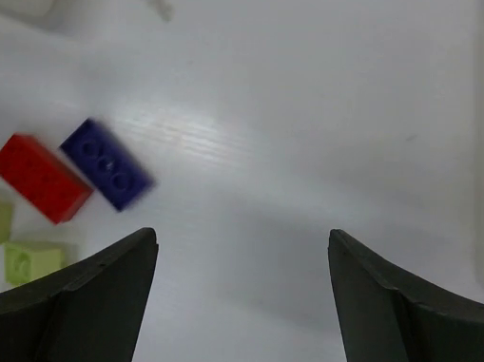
Tell me if the red lego @ (24, 162) is on the left or right side of the fingertips as seen in the image.
[1] right [2] left
-> 2
The red lego @ (24, 162) is the destination. Which way should the purple brick @ (106, 163) be pushed: left or right?
[1] left [2] right
-> 1
Quick check: if the gripper pushes 6 cm straight ahead, do the fingertips stop short of the red lego @ (24, 162)?
[1] No [2] Yes
-> 2
